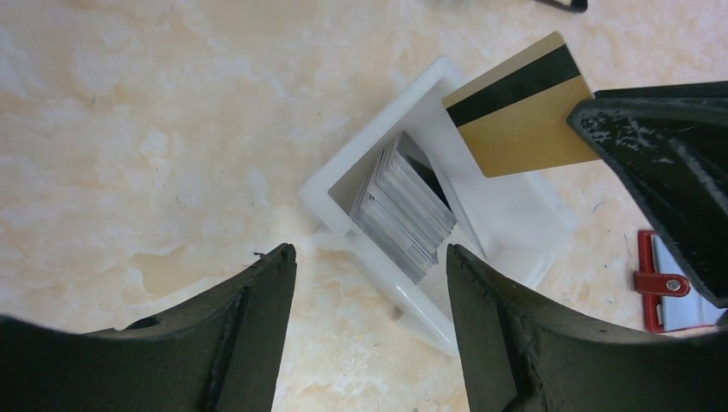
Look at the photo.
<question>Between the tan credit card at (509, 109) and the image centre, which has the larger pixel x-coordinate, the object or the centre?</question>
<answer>the object</answer>
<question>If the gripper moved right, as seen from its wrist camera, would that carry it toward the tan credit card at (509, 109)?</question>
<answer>yes</answer>
